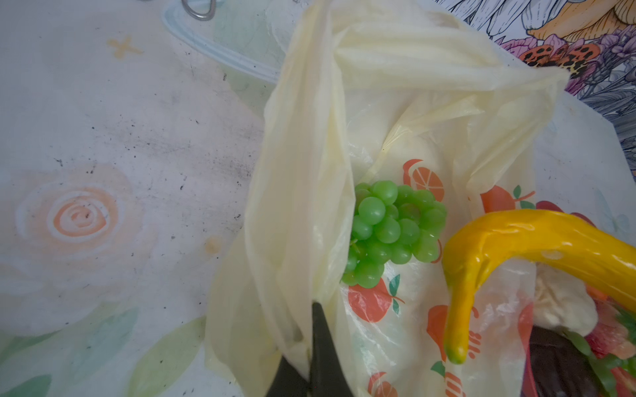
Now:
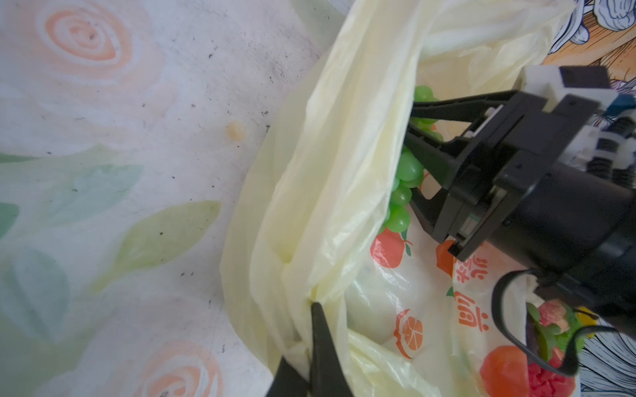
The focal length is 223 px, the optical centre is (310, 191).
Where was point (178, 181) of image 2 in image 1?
[169, 309]
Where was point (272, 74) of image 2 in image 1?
[238, 178]
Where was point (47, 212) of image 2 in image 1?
[71, 372]
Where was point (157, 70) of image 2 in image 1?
[139, 220]
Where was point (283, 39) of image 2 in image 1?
[244, 142]
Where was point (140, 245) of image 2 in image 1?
[145, 378]
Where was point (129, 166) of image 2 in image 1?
[128, 311]
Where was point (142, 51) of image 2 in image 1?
[126, 209]
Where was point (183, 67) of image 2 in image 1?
[160, 208]
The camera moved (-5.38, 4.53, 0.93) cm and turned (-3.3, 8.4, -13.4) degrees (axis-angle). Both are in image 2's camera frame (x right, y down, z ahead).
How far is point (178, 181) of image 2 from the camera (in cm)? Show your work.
In image 1: (169, 309)
Lens distortion: small, but non-square pixels can throw off triangulation
Depth: about 12.8 cm
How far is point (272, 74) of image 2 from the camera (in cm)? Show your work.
In image 1: (238, 178)
Lens distortion: small, but non-square pixels can throw off triangulation
Depth: about 16.9 cm
